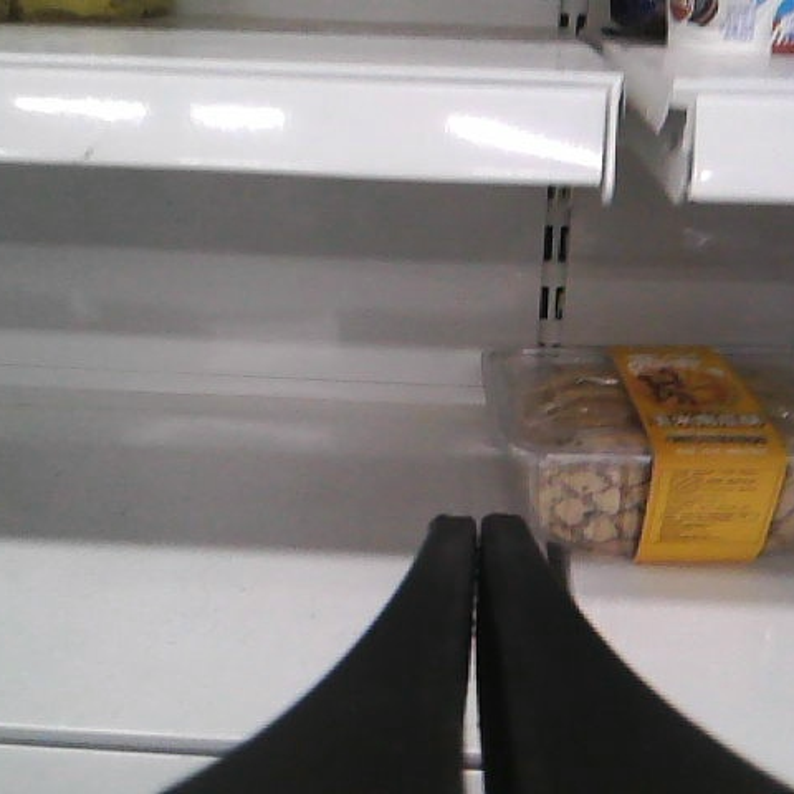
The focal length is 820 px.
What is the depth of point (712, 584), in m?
0.484
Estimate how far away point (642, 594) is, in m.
0.474
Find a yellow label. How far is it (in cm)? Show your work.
Pixel: (680, 455)
Opposite edges: (652, 458), (784, 442)
Size in the image = √((784 - 652)² + (458 - 442)²) = 133 px
True size ≈ 7.6 cm
Distance = focal length × true size / size in the image = 820 × 7.6 / 133 = 46.9 cm
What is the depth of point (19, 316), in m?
0.675
